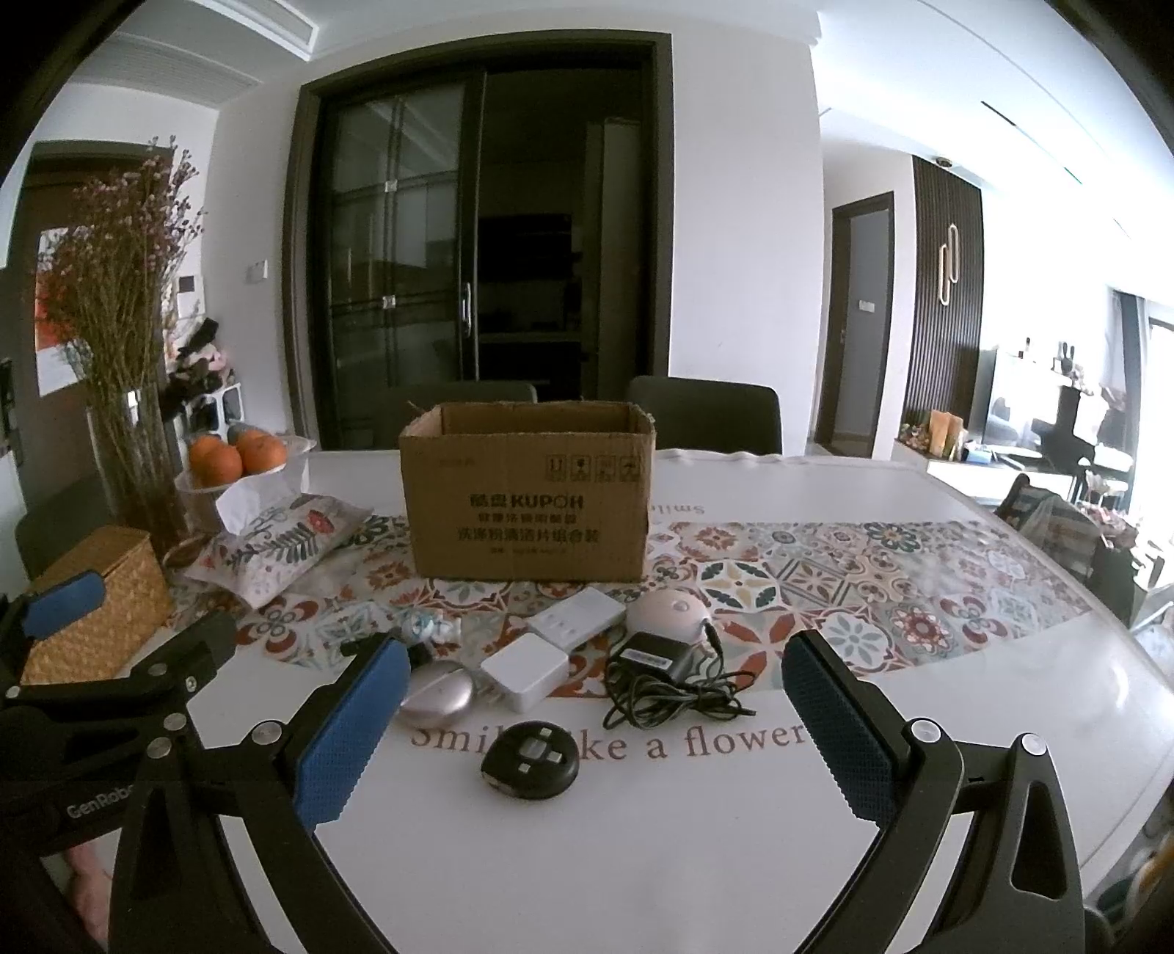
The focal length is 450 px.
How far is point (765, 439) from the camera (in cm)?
98.1
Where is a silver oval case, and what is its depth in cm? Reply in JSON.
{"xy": [439, 694], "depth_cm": 27.3}
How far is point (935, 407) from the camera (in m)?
2.333
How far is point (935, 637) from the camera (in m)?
0.345
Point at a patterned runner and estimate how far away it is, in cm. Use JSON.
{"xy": [844, 588], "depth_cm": 43.5}
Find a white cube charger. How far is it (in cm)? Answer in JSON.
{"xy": [525, 670], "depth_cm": 30.6}
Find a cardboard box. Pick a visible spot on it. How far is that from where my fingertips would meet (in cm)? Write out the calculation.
Where the fingertips would meet: pixel (598, 630), depth ≈ 12.9 cm
Cardboard box: pixel (527, 492), depth ≈ 40.1 cm
Forward = object depth - fingertip depth = 40.1 - 12.9 = 27.2 cm
Right of the fingertips ≈ -6.1 cm
Down from the fingertips ≈ -4.8 cm
Straight-line distance = √(forward² + right² + down²) = √(27.2² + (-6.1)² + (-4.8)²) = 28.3 cm
